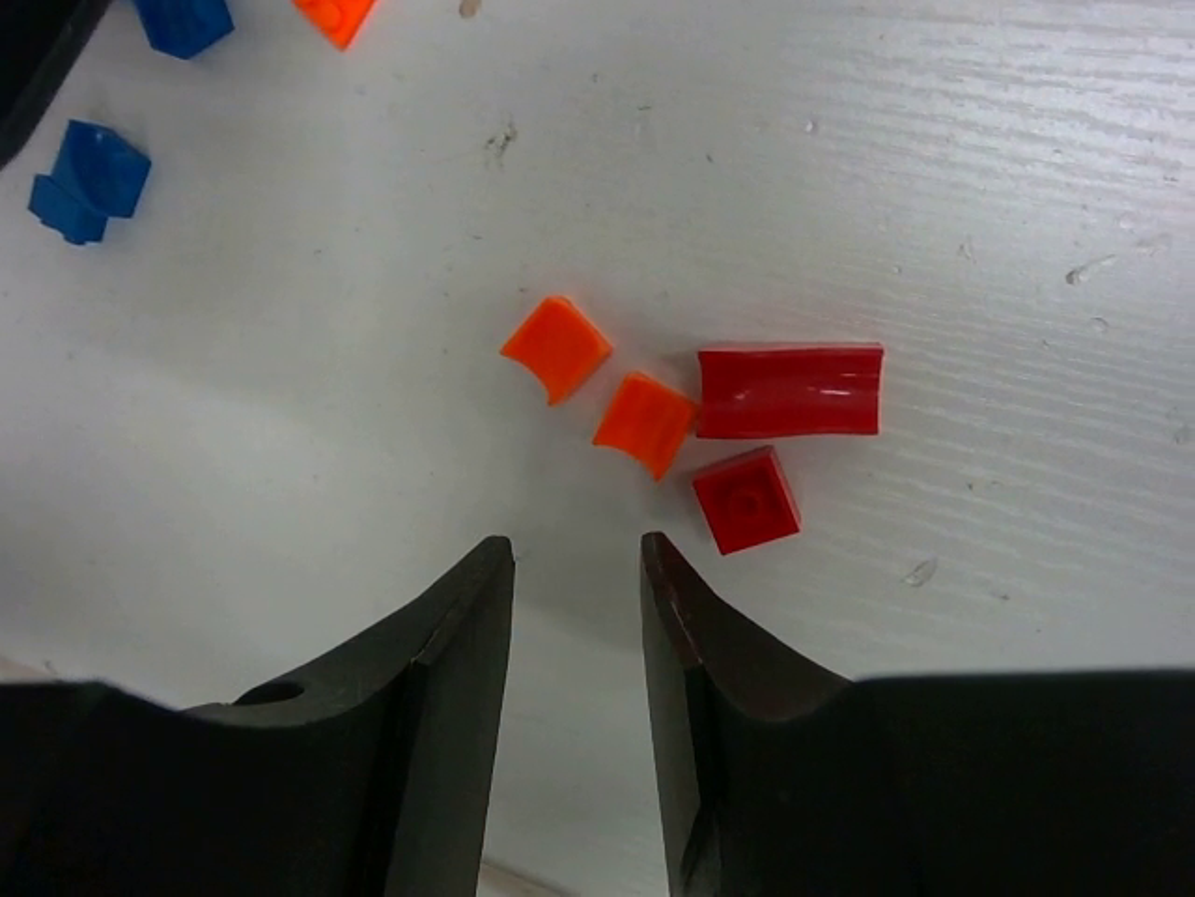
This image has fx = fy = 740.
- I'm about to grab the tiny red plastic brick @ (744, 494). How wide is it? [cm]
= 1.7
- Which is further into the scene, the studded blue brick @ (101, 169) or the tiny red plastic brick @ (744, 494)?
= studded blue brick
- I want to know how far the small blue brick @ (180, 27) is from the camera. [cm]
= 15.9
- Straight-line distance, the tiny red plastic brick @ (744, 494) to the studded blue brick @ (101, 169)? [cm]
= 16.6
